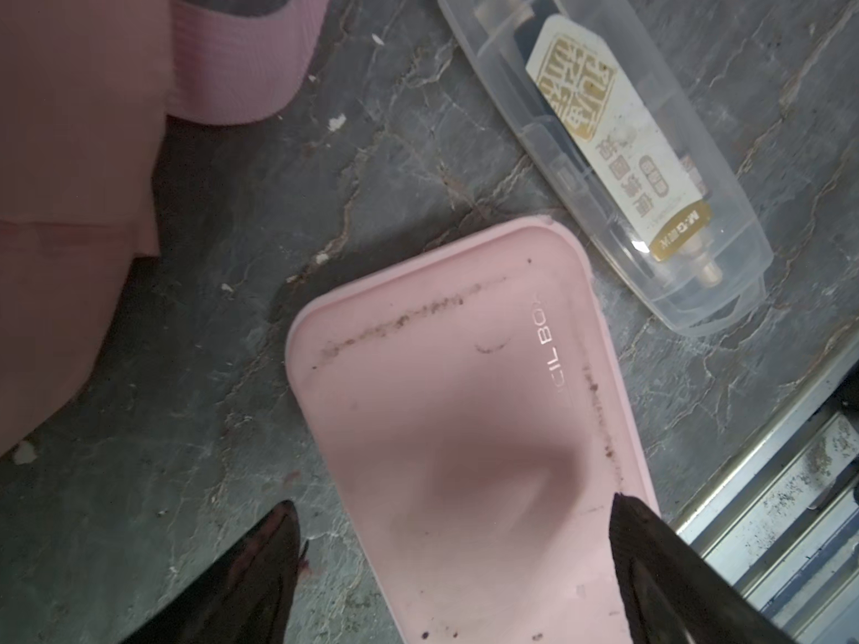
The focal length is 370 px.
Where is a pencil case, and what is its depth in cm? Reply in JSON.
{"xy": [448, 403], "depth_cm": 11.0}
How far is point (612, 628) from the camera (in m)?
0.122
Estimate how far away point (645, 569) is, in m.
0.078
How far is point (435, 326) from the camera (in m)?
0.108
